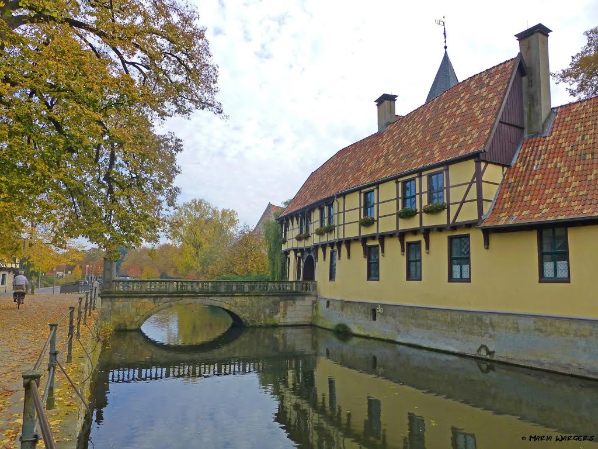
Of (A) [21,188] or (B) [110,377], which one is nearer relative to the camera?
(A) [21,188]

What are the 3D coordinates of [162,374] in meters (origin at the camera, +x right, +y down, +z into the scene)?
(-4.35, 4.78, 14.04)

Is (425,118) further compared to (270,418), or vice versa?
(425,118)

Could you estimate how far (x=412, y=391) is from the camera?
11.4 metres

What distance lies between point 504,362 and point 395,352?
4.12m

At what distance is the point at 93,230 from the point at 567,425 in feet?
44.5

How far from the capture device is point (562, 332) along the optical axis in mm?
12539

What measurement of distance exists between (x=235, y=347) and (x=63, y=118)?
12.1 meters

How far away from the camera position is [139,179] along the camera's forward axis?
15492 mm

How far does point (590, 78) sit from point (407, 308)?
45.7 feet

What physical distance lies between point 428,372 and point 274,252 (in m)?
20.8

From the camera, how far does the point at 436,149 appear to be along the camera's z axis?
17.4m

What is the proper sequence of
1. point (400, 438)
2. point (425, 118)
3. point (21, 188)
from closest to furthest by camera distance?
point (400, 438)
point (21, 188)
point (425, 118)

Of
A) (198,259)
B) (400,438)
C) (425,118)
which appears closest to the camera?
(400,438)

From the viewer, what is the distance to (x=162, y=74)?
14.6 metres

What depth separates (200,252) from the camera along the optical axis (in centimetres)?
4900

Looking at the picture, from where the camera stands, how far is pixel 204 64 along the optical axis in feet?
50.3

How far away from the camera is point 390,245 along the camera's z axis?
19.4 meters

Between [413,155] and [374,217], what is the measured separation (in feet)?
10.5

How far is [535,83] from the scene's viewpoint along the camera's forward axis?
16.3 metres

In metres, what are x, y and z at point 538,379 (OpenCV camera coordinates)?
(6.57, 4.26, 12.08)

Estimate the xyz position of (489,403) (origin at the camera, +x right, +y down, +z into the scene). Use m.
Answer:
(4.44, 4.17, 10.23)

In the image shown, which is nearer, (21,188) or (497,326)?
(21,188)
